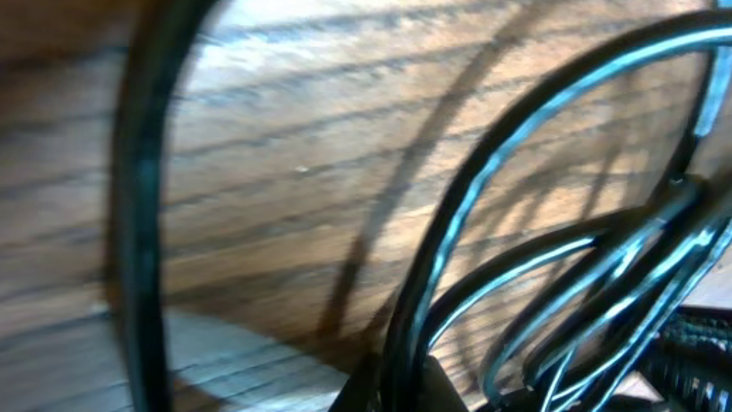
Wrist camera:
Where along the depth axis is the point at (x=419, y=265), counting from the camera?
The camera is 83mm from the point at (x=419, y=265).

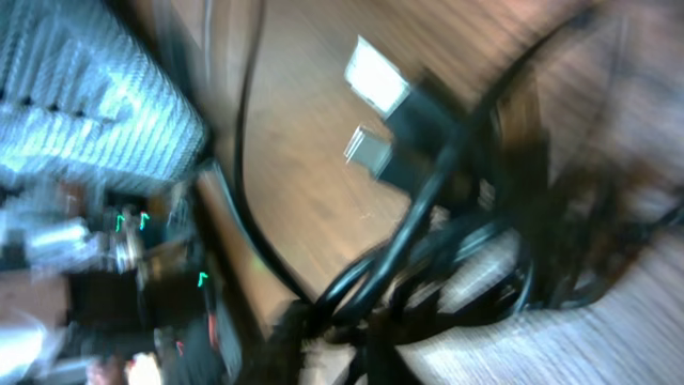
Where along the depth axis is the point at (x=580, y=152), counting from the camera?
The camera is 109mm from the point at (x=580, y=152).

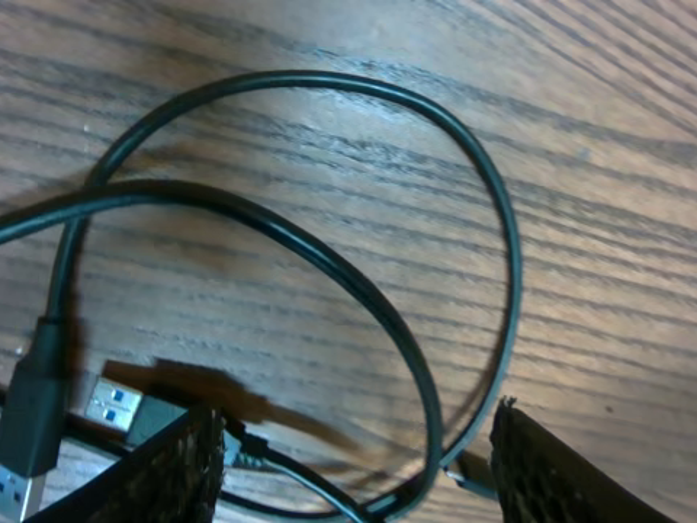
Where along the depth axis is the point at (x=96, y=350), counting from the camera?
The camera is 124mm from the point at (x=96, y=350).

